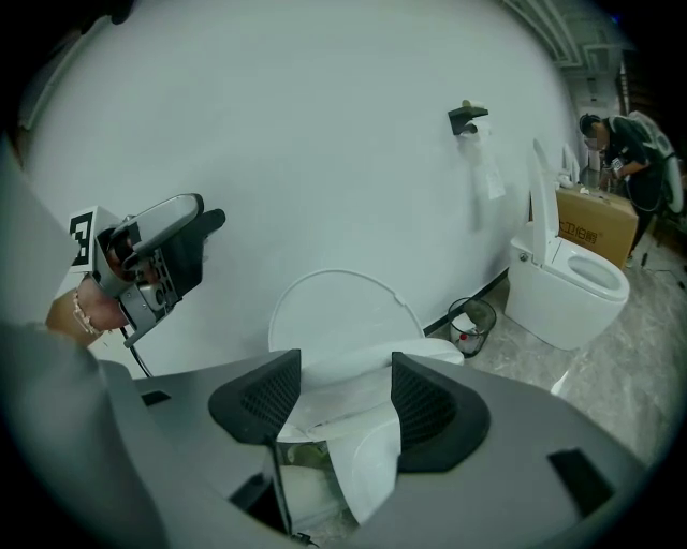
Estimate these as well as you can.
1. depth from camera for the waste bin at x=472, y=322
About 79.8 centimeters
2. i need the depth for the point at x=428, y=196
About 54.8 centimeters
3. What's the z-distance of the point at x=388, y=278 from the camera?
About 65.1 centimeters
